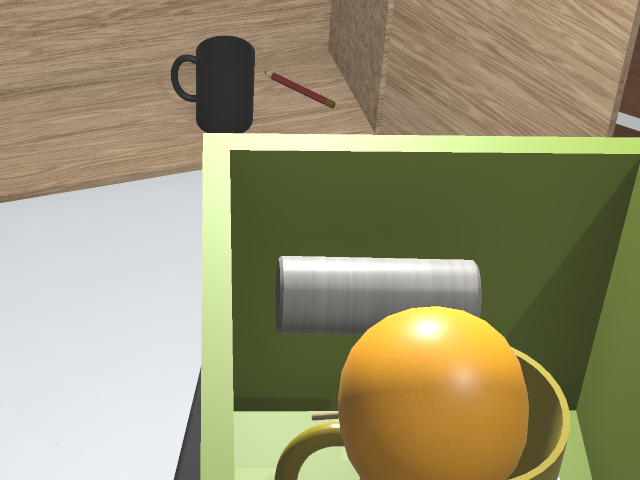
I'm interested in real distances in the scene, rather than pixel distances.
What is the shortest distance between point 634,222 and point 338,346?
0.505 feet

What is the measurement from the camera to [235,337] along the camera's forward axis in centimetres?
70.9

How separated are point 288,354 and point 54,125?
4.590ft

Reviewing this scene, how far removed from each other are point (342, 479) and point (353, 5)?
1428 millimetres

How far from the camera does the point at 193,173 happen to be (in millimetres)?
2018

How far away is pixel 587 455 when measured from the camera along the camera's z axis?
73.5 cm

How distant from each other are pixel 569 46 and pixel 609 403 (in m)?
1.09

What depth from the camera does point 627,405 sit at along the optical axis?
666mm

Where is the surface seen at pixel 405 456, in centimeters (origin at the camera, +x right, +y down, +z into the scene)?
(3.0, 7.6, 52.6)

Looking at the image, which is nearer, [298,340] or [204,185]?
[204,185]

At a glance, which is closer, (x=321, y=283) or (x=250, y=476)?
(x=321, y=283)

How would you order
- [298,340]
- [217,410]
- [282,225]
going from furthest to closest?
[298,340] > [282,225] > [217,410]

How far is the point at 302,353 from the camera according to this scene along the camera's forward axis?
2.358 feet

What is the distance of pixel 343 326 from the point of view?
62.4 cm

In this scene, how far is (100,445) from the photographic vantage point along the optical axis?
5.462 ft

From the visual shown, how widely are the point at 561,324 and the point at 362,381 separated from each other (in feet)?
0.67

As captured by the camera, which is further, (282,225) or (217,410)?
(282,225)

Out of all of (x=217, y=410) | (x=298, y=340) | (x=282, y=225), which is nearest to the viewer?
(x=217, y=410)

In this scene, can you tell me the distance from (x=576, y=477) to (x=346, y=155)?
0.21 metres

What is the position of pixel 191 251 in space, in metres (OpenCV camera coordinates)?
(-0.163, 0.015, 1.905)

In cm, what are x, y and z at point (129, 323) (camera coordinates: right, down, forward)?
(-22.9, 10.1, 180.6)

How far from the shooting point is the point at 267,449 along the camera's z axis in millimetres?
728

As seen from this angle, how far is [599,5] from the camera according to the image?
1.67 metres
